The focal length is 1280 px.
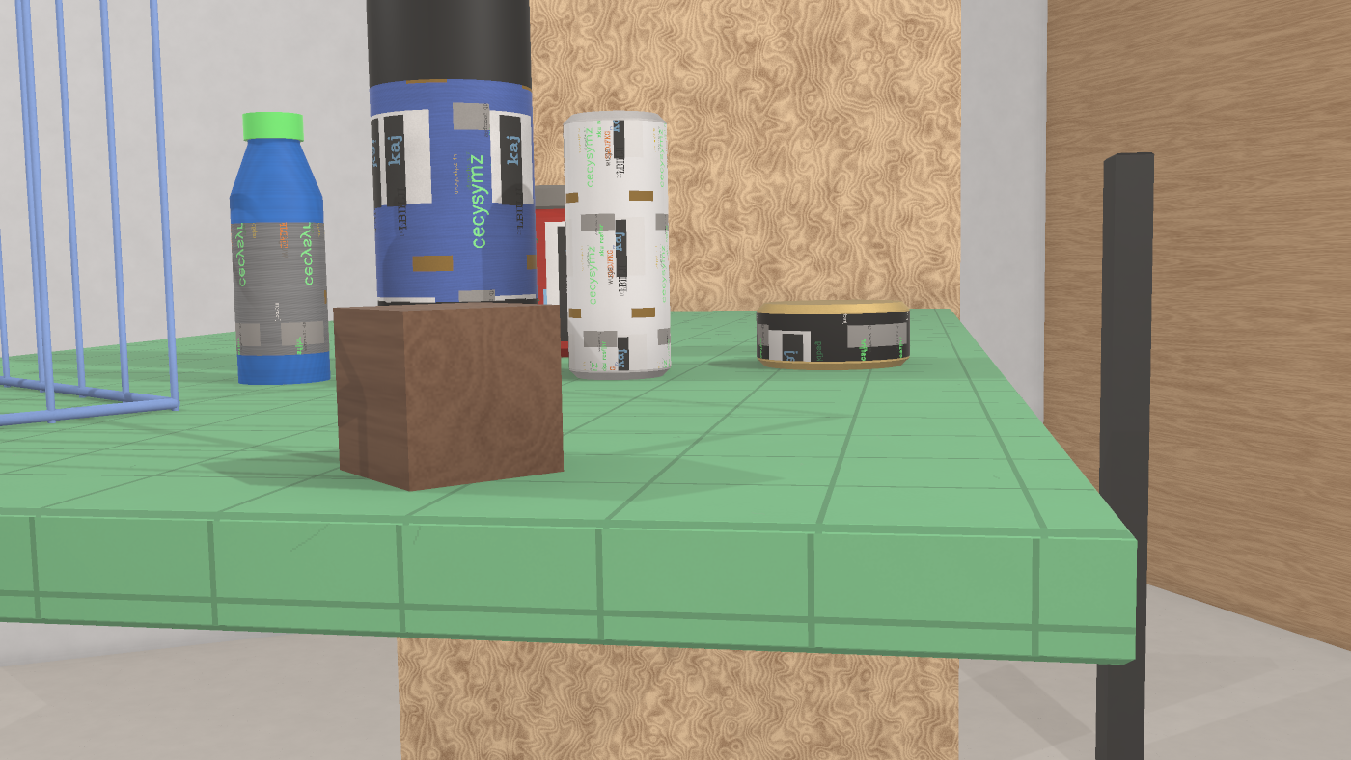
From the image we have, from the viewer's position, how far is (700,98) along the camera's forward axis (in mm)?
1492

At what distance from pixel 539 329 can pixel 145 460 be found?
0.14 m

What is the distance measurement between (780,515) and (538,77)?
51.24 inches

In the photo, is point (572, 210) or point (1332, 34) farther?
point (1332, 34)

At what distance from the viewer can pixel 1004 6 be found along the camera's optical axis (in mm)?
3922

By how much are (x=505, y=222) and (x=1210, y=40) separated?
3165 millimetres

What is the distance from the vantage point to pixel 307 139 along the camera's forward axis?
3238mm

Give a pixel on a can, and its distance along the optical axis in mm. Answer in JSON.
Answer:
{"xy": [833, 335], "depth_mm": 674}

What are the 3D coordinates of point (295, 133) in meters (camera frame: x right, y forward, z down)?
(-0.195, 0.656, -0.126)

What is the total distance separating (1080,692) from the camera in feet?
9.13

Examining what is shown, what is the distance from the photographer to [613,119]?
62.9cm

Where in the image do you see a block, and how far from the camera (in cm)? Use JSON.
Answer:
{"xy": [449, 393], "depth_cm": 34.2}

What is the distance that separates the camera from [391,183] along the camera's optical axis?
675 mm

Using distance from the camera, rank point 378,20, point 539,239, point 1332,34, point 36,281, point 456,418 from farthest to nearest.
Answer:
point 1332,34 > point 539,239 > point 378,20 > point 36,281 > point 456,418

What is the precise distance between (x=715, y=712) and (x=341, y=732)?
1.32m

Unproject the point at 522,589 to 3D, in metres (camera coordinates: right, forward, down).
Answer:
(-0.036, 0.300, 0.049)

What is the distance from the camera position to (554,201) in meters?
0.79

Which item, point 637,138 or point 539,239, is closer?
point 637,138

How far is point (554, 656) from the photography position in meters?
1.59
